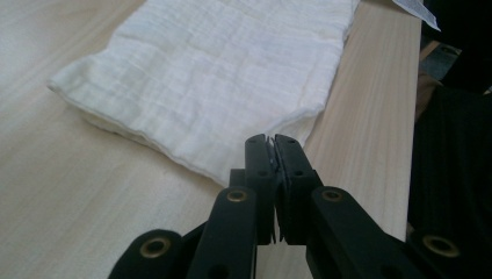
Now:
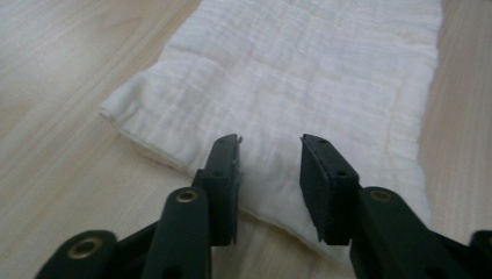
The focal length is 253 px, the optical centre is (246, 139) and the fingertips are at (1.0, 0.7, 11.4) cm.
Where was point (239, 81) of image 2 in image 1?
[177, 63]
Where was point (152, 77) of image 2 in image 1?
[98, 58]
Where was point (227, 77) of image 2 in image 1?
[167, 60]
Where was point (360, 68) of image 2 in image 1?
[281, 56]
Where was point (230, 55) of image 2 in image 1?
[169, 41]
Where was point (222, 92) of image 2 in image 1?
[161, 71]
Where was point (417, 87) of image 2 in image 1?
[325, 71]
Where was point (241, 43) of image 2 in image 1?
[180, 33]
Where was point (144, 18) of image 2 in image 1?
[99, 9]
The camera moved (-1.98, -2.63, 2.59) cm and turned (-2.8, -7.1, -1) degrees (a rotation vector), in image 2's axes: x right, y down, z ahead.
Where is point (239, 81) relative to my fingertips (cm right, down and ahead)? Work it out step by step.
Match in image 1: (177, 63)
Lens distortion: small
Corrected for the turn = (177, 63) rotated by (2.8, 7.1, 1) degrees = (210, 51)
Disparity in y = 51 - 81 = -30 px
Pixels from centre = 51 - 139 = -88 px
Depth = (focal length * move down - pixels from centre * move ahead) / disparity = (253 * (-2.63) - (-88) * 2.59) / (-30) = (-665.39 - (-227.92)) / (-30) = -437.47 / (-30) = 14.6 cm
Right of the camera = (x - centre x) * depth / focal length = (239 - 246) * 14.6 / 253 = -0.4 cm
Down from the camera = (y - centre y) * depth / focal length = (81 - 139) * 14.6 / 253 = -3.3 cm
Offset = (right, down, depth) - fingertips = (-0.4, -3.3, 14.6) - (1.0, 0.7, 11.4) = (-1.4, -4.0, 3.2) cm
Is that point where the fingertips would close? no
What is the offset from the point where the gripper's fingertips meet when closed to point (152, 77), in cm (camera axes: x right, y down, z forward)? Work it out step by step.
Match in image 1: (98, 58)
Lens distortion: small
Corrected for the turn = (98, 58) rotated by (2.8, 7.1, 1) degrees = (137, 47)
Disparity in y = 47 - 77 = -30 px
Pixels from centre = 47 - 139 = -92 px
Depth = (focal length * move down - pixels from centre * move ahead) / disparity = (253 * (-2.63) - (-92) * 2.59) / (-30) = (-665.39 - (-238.28)) / (-30) = -427.11 / (-30) = 14.2 cm
Right of the camera = (x - centre x) * depth / focal length = (152 - 246) * 14.2 / 253 = -5.3 cm
Down from the camera = (y - centre y) * depth / focal length = (77 - 139) * 14.2 / 253 = -3.5 cm
Offset = (right, down, depth) - fingertips = (-5.3, -3.5, 14.2) - (1.0, 0.7, 11.4) = (-6.3, -4.2, 2.8) cm
Is that point where the fingertips would close? no
